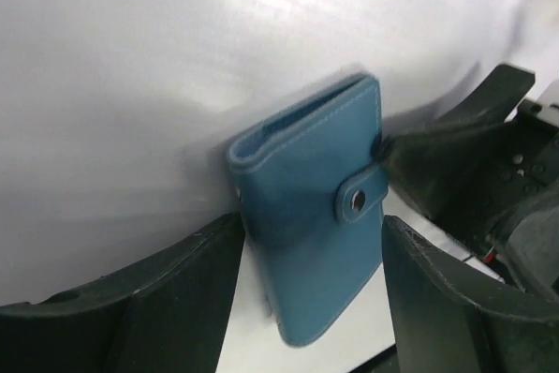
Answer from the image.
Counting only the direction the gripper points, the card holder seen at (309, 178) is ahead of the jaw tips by 0.8 centimetres.
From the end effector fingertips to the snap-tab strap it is 3.0 centimetres.
